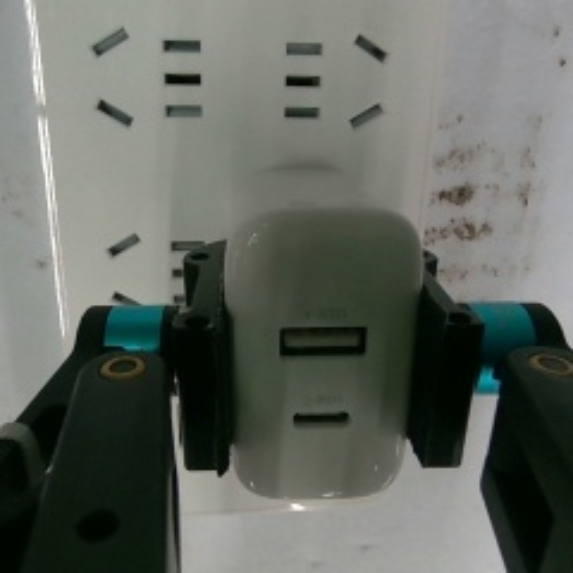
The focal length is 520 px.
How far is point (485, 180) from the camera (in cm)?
15.1
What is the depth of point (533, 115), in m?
0.147
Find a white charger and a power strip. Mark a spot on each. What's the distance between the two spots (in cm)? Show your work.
White charger: at (321, 359), depth ≈ 8.8 cm
Power strip: at (239, 132), depth ≈ 11.3 cm
Gap in the image plane ≈ 4.8 cm
Depth gap = 11.3 - 8.8 = 2.5 cm
Total distance = √(gap in the image plane² + depth gap²) = √(4.8² + 2.5²) = 5.4 cm
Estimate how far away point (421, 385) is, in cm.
8.9
